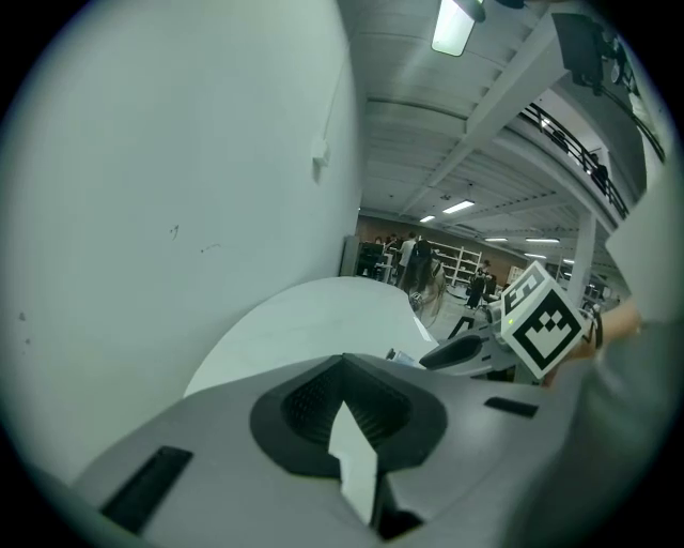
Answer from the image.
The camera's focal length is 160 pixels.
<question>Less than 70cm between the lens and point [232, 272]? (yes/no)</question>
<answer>Yes.</answer>
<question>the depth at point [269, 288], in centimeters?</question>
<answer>I'd say 51.0cm.</answer>
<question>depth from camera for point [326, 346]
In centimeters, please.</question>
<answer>Its depth is about 34.6cm.</answer>
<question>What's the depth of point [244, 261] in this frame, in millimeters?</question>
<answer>366mm.</answer>
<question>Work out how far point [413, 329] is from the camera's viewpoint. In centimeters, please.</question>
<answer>Around 49.4cm.</answer>
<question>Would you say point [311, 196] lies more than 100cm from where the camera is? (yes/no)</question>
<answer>No.</answer>
